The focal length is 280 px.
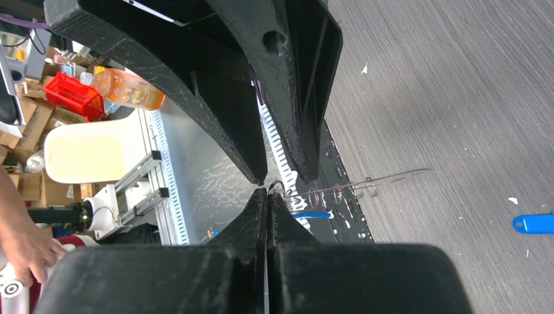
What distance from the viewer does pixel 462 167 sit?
1.274 feet

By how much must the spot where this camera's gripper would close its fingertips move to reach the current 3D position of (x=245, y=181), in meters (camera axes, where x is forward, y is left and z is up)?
(0.473, 0.058, -0.028)

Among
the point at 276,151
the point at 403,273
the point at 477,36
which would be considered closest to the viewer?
the point at 403,273

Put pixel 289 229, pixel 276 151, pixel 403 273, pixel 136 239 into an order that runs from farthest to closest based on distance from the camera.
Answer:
pixel 136 239 → pixel 276 151 → pixel 289 229 → pixel 403 273

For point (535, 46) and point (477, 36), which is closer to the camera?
point (535, 46)

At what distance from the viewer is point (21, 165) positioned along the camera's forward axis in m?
2.560

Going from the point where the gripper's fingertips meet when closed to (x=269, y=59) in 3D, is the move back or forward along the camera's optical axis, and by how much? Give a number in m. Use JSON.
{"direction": "back", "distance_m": 0.046}

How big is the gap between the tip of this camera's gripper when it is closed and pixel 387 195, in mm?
351

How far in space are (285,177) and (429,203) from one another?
10.10 inches

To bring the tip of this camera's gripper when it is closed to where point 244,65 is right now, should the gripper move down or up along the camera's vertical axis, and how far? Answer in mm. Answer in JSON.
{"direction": "up", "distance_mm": 72}

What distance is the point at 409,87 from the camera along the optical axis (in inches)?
17.05

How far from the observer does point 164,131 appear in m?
0.823

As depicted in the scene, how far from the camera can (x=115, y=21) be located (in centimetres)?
9.5

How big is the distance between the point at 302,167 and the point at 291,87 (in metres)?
0.045

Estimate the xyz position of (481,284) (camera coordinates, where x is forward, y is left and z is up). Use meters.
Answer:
(0.370, -0.275, -0.165)

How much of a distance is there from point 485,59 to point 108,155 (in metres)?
1.789

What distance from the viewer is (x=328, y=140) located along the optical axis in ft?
1.678

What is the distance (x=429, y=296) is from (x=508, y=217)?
43.5cm

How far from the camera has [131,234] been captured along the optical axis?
37.04 inches

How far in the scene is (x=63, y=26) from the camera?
9.3 cm

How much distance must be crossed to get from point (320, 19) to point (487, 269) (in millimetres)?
410

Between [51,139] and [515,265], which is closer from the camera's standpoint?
[515,265]

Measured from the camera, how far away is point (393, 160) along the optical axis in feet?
1.453

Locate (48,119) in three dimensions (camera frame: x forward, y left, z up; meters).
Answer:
(2.393, 1.933, 0.352)

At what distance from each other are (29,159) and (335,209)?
3.044 m

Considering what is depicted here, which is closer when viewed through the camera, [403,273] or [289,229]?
[403,273]

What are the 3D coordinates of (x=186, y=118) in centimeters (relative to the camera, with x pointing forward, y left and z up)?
(76.3, 23.5, 11.3)
